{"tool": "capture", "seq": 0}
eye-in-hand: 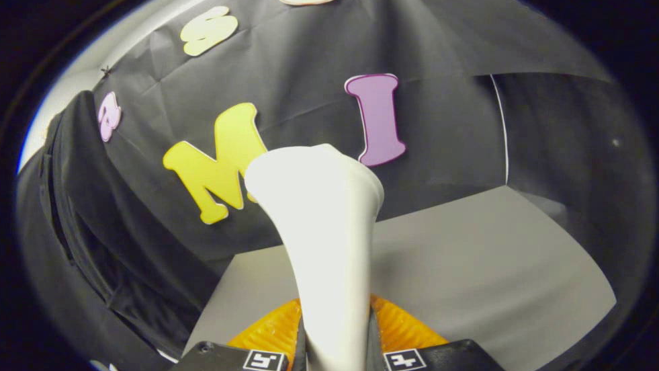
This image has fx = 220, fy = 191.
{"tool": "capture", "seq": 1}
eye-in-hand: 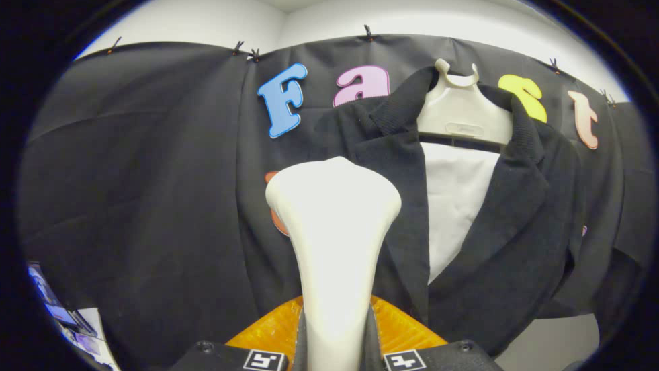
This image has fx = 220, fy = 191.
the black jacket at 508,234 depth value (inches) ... 5.8
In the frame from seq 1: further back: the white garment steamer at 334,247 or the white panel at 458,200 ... white panel
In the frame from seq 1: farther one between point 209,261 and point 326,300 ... point 209,261
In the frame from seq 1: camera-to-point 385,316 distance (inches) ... 3.6
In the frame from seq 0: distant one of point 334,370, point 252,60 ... point 252,60
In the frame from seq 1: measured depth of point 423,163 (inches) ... 7.5
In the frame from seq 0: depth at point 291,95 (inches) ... 20.2
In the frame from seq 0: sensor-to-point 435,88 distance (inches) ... 18.2
